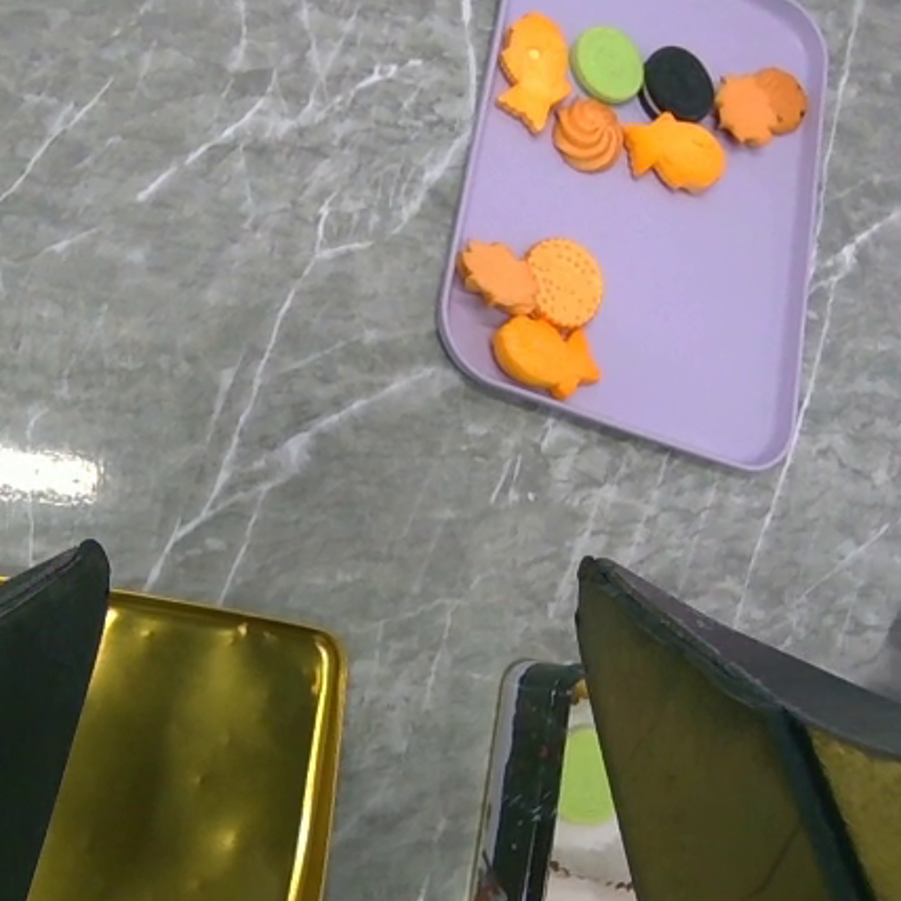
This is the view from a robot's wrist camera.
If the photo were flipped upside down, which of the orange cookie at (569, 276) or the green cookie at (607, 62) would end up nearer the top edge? the orange cookie
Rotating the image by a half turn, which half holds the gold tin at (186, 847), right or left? right
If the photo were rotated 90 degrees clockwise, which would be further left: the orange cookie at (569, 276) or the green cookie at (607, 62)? the orange cookie
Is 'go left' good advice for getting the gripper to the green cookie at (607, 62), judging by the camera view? no
